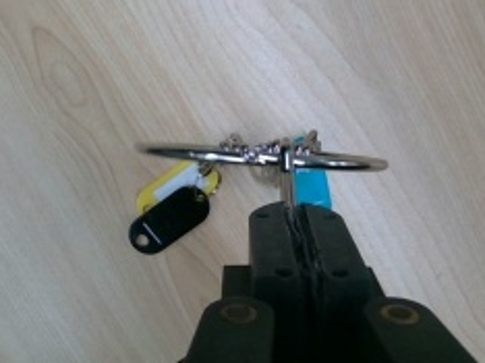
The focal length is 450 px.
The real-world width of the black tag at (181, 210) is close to 0.020 metres.
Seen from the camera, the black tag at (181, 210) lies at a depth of 0.234 metres.
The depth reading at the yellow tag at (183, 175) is 0.235 metres.
